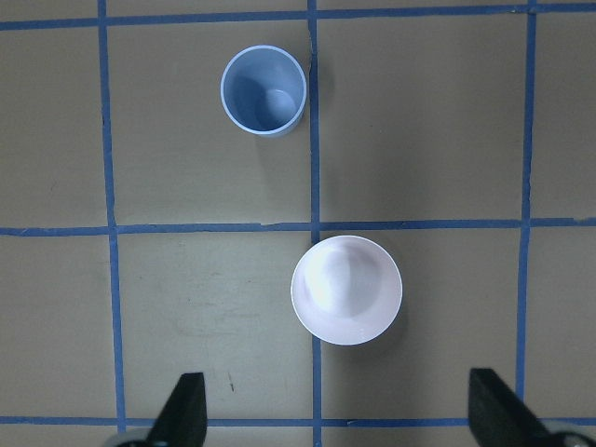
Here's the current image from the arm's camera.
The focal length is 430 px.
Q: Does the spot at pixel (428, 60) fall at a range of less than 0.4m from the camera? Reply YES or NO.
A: NO
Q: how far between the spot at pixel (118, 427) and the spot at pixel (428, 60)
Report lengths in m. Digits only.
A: 0.566
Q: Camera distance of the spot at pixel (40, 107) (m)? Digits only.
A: 0.496
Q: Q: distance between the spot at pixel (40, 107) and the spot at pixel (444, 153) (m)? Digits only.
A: 0.465
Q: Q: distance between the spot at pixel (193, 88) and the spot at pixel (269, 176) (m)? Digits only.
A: 0.132
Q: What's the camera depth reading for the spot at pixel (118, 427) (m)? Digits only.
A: 0.526
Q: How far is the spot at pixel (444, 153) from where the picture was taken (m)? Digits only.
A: 0.486
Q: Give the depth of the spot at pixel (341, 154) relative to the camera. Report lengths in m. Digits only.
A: 0.490
